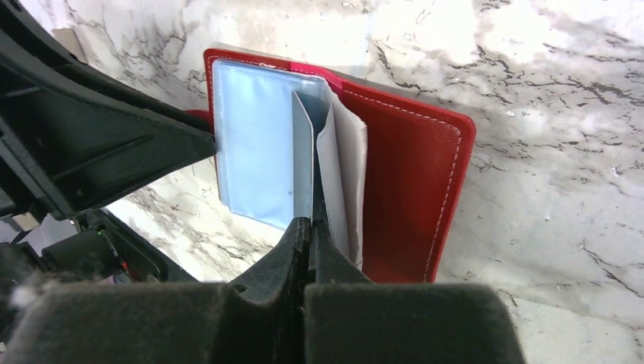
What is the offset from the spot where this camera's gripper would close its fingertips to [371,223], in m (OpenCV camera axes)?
(0.029, 0.001, 0.019)

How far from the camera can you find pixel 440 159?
13.6 cm

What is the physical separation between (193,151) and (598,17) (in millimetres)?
185

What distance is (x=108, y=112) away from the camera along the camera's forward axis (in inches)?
6.30

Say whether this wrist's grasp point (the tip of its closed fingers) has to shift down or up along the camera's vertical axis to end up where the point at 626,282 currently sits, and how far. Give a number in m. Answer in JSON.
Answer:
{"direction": "down", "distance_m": 0.017}

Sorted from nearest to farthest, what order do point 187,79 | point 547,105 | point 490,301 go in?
point 490,301 → point 547,105 → point 187,79

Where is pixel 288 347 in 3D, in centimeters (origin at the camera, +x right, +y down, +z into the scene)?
(-0.7, 3.1, 6.1)

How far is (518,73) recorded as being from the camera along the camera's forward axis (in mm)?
115

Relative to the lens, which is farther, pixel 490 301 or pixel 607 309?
pixel 607 309

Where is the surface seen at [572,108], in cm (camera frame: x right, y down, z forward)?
(8.4, -2.6, 11.0)

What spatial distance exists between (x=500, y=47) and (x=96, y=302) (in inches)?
5.20

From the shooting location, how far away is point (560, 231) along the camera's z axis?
12.6cm

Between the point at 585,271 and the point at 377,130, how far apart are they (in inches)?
3.92

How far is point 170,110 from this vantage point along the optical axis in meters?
0.194

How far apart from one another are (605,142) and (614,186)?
1.6 centimetres

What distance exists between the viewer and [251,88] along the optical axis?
0.172 meters

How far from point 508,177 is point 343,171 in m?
0.066

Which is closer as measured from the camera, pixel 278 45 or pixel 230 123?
pixel 278 45

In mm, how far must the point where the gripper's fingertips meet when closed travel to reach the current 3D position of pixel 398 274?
56

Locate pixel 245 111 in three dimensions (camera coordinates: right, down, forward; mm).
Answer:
(-43, -40, 179)

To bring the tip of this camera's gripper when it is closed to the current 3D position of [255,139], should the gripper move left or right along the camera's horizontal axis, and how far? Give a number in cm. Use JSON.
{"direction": "left", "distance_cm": 3.3}

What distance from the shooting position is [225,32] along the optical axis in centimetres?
18.1

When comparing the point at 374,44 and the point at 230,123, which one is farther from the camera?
the point at 230,123

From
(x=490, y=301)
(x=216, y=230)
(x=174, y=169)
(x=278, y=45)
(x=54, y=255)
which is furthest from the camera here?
(x=54, y=255)

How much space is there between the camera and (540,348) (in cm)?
14.9

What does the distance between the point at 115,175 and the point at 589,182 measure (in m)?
0.215

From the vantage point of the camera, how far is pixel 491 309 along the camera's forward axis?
0.032 metres
